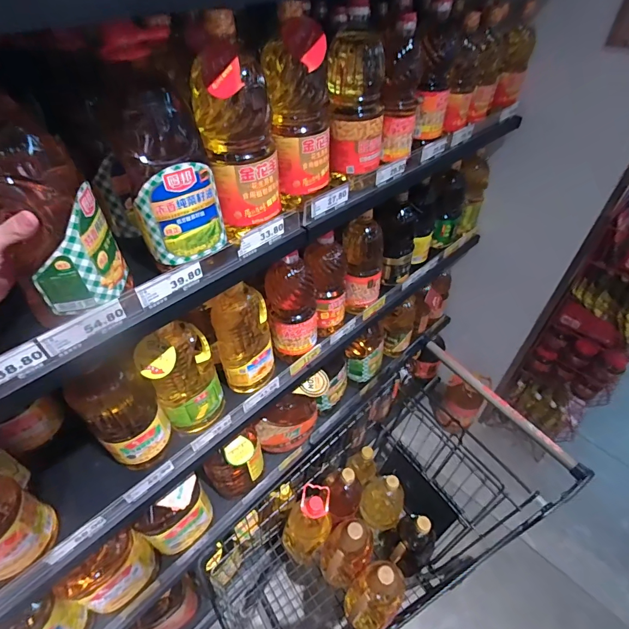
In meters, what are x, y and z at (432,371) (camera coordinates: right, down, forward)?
(0.538, 0.260, 1.731)

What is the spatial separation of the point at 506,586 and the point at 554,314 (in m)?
0.909

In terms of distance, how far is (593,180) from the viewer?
0.976 meters

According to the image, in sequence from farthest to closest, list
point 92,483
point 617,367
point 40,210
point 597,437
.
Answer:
point 597,437, point 617,367, point 92,483, point 40,210

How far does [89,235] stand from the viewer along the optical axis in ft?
1.348

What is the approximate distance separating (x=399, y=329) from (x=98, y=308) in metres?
1.014

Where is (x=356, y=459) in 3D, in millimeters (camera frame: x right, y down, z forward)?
(120, 410, 1075)

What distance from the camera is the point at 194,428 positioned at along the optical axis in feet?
2.666

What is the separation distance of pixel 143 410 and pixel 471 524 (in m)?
0.765

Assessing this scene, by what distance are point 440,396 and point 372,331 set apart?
797 millimetres

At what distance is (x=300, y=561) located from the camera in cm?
98.1

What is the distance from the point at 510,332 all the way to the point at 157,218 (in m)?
1.339

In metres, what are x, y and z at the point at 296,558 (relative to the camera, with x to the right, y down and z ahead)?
(-0.047, 0.648, 1.007)

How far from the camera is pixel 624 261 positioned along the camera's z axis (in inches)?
40.24

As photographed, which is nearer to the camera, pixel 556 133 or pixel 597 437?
pixel 556 133

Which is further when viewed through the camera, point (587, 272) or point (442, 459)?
point (587, 272)

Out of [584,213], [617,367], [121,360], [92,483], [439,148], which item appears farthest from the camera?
[617,367]

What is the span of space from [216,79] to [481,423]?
5.541ft

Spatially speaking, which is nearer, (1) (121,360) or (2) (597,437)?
(1) (121,360)

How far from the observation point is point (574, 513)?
140.1 cm

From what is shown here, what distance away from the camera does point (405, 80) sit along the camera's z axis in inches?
25.49

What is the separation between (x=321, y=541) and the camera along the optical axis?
97.8 centimetres

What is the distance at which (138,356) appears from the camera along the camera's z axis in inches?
23.91
